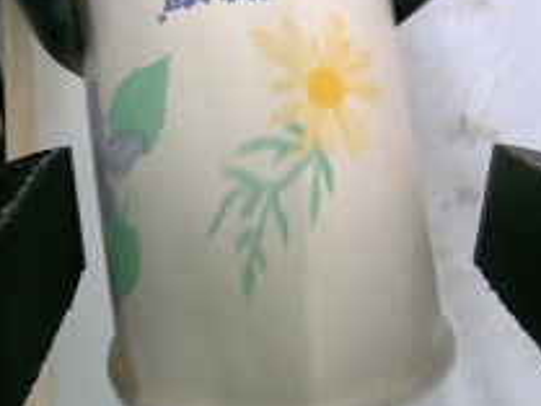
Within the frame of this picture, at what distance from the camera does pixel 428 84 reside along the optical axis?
0.247 metres

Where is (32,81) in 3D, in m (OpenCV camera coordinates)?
(-0.106, -0.054, 0.245)

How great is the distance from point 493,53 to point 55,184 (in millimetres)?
219

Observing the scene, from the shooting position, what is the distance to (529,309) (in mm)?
97

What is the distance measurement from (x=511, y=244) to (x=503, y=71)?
0.173 m

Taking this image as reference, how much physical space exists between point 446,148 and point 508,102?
0.125ft

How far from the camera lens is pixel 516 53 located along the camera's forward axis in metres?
0.257

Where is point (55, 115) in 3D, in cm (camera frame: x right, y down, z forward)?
(-9.2, -3.8, 23.5)

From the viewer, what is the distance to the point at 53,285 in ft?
0.307

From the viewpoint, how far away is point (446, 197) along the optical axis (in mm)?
221

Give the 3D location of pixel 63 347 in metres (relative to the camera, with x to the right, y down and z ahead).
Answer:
(-0.072, 0.050, 0.190)

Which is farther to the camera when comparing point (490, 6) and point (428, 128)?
point (490, 6)

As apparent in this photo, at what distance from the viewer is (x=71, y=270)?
10.3cm

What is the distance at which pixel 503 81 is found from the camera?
0.249 meters

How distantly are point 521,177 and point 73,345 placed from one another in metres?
0.153

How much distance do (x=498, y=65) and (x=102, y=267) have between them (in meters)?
0.189

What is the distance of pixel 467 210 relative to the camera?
219 mm

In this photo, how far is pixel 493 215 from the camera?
0.358 ft

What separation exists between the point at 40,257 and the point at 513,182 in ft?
0.270
